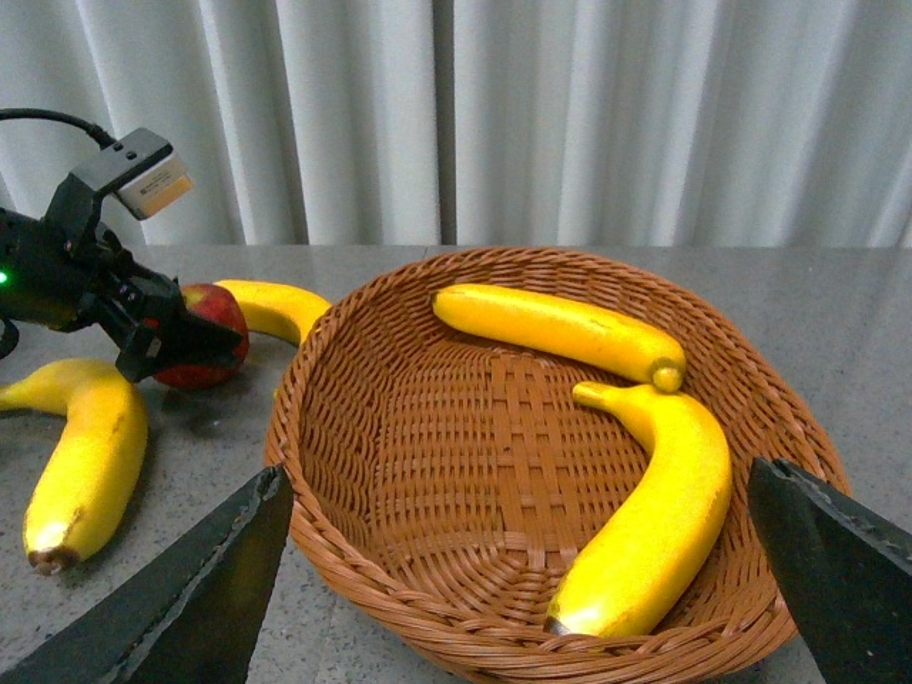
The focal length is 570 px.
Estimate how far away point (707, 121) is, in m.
0.58
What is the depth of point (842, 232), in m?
0.64
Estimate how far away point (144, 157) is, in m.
0.28
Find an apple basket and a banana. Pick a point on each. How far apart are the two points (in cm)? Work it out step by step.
Apple basket: at (453, 478), depth ≈ 30.3 cm
Banana: at (580, 331), depth ≈ 36.8 cm
Gap in the image plane ≈ 11.5 cm
Depth gap = 36.8 − 30.3 = 6.5 cm
Total distance = √(gap in the image plane² + depth gap²) = √(11.5² + 6.5²) = 13.2 cm
